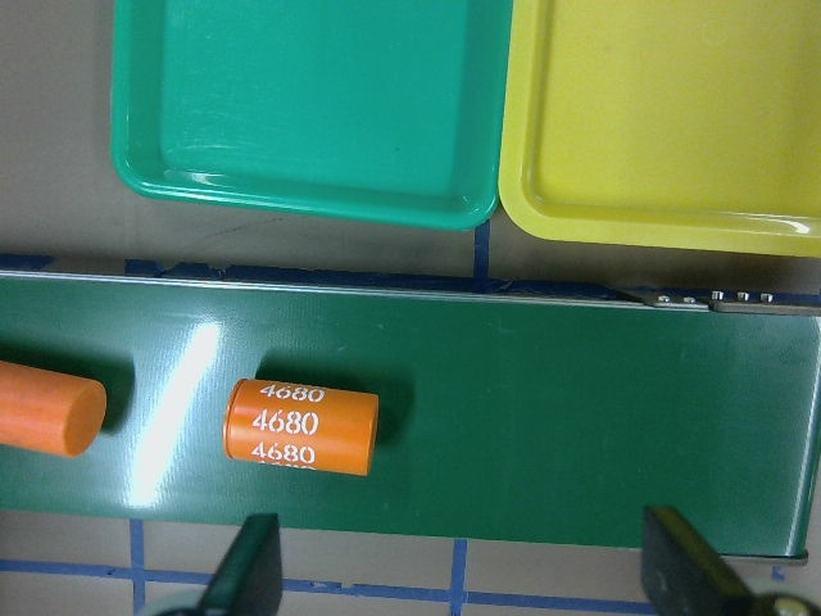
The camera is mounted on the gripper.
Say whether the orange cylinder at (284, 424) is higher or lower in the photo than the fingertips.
Higher.
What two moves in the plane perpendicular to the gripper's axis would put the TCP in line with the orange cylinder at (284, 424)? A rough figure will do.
8 cm left, 2 cm down.
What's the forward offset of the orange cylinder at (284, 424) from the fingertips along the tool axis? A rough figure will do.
16 cm.
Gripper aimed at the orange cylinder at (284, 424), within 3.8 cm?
No.
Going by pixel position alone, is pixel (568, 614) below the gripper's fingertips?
Yes.
